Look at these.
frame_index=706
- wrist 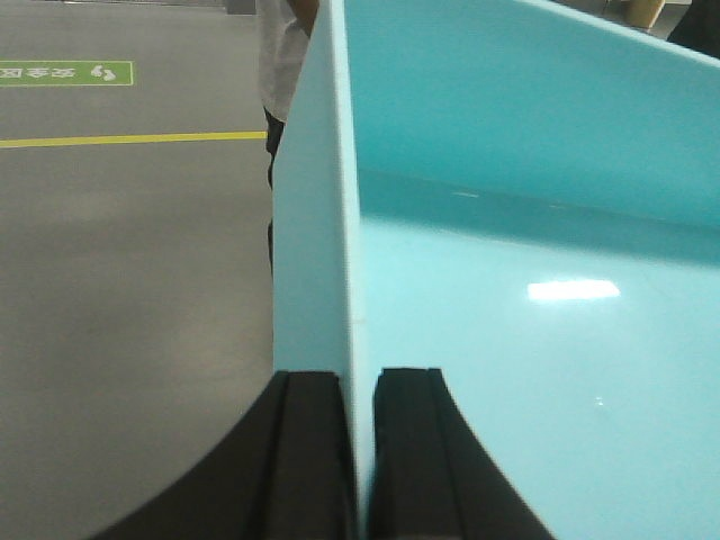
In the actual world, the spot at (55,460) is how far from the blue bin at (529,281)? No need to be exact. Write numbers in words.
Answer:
One hundred eight centimetres.
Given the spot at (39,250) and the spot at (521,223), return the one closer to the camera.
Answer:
The spot at (521,223).
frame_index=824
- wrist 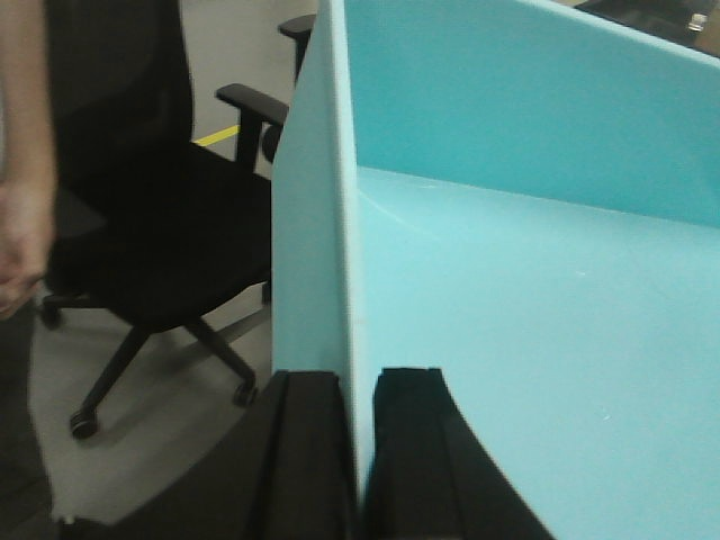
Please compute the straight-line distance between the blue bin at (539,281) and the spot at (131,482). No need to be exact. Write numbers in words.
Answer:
One hundred twenty-five centimetres.
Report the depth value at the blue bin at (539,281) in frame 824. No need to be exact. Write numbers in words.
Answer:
Twenty-six centimetres.
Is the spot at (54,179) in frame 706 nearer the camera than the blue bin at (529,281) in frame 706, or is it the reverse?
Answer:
The blue bin at (529,281) in frame 706.
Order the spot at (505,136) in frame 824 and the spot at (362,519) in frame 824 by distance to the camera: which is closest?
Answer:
The spot at (362,519) in frame 824.
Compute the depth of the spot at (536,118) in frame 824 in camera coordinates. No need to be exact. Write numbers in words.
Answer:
Twenty-four centimetres.
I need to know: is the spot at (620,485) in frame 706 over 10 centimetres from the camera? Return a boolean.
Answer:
True
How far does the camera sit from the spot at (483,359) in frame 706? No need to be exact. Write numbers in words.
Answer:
Twenty-two centimetres.
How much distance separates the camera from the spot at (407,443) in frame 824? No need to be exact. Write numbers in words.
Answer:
Nine centimetres.
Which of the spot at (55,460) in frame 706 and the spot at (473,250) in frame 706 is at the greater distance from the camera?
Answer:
The spot at (55,460) in frame 706.
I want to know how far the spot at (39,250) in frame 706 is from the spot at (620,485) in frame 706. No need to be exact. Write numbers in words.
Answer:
One hundred seventy-nine centimetres.
